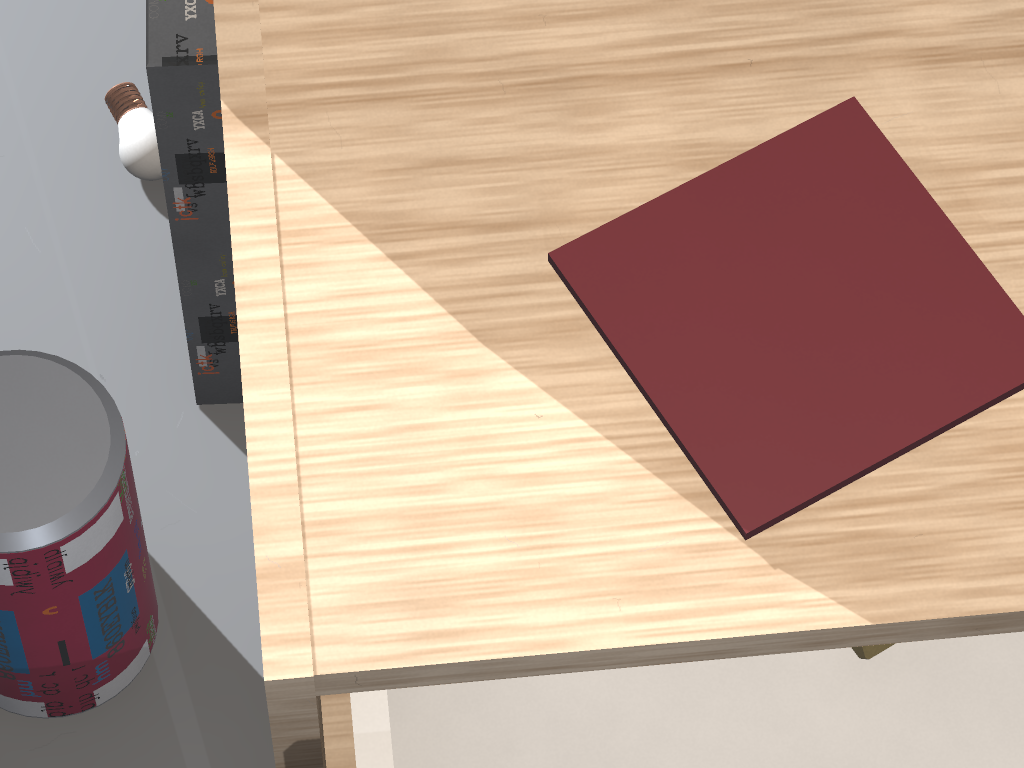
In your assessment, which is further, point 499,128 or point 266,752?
point 266,752

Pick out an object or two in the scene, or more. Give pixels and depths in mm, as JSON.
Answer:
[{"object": "tile", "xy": [799, 315], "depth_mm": 811}]

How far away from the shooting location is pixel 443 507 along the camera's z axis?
0.792 metres

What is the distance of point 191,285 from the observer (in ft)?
3.749

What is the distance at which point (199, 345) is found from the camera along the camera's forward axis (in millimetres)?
1175

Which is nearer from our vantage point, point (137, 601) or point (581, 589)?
point (581, 589)

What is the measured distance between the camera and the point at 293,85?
84.5 centimetres

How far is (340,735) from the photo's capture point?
0.891 meters

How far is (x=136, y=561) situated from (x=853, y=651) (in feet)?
0.943

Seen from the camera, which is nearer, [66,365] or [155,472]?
[66,365]

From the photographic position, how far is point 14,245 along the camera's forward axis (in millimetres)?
1239

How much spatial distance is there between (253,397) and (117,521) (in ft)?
0.917

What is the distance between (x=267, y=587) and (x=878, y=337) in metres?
0.144

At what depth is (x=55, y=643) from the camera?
1.105m

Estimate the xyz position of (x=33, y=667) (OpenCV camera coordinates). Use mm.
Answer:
(-144, 85, 1118)

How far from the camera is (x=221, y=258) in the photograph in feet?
3.706

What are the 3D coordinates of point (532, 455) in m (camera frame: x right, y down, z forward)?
(0.004, 0.015, 0.798)

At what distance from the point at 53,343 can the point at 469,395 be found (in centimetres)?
43.9
